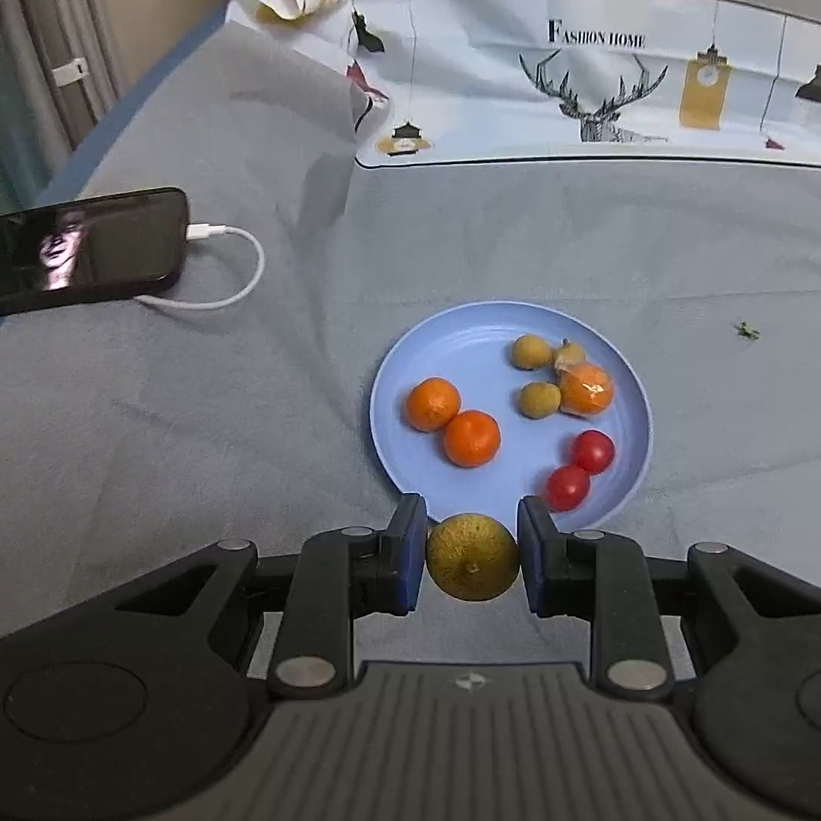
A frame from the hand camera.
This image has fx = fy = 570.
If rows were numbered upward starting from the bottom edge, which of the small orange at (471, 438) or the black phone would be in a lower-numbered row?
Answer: The small orange
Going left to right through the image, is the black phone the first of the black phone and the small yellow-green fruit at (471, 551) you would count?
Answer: Yes
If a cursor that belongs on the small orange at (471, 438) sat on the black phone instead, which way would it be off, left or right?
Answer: Left
